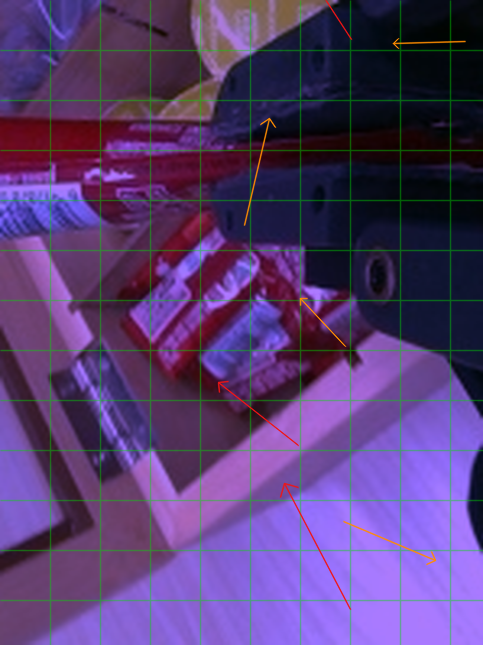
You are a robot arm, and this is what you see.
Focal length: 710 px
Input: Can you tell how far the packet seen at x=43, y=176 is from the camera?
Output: 11.0 centimeters
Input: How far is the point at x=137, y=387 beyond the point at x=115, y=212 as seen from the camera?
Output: 11.1 centimeters
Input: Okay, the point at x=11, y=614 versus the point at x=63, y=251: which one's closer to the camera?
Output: the point at x=11, y=614
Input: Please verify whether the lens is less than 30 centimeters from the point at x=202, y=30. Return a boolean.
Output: true
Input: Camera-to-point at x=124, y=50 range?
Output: 23.8 centimeters
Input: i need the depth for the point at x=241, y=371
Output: 23.5 centimeters
